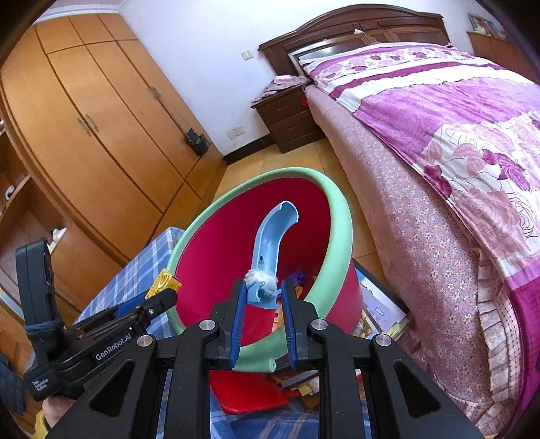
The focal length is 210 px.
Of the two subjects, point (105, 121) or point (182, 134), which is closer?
point (105, 121)

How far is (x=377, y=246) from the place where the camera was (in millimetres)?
484

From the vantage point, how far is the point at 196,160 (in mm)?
1674

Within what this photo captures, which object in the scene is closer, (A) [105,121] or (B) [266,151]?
(A) [105,121]

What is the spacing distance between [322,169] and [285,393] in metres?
1.299

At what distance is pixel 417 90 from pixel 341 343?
2.497ft

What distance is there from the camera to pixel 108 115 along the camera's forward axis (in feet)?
2.865

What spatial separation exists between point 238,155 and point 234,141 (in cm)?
15.7

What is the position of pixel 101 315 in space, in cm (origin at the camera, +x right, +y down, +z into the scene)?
(-17.3, 8.9, 15.6)

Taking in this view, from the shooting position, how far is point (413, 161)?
307 mm

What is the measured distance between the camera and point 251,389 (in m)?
0.246

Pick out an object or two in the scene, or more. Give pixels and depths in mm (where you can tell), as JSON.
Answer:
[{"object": "carton", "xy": [164, 282], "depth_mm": 191}, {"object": "wooden wardrobe", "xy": [101, 118]}]

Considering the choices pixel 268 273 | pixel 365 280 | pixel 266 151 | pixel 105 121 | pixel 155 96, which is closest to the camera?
pixel 268 273

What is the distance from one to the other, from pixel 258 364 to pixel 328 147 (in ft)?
5.301

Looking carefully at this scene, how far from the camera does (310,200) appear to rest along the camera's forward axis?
26.0 centimetres

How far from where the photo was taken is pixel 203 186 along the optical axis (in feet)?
5.538

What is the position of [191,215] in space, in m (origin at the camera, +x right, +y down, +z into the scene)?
(-0.539, -0.115, 1.463)

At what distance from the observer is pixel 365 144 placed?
483 mm
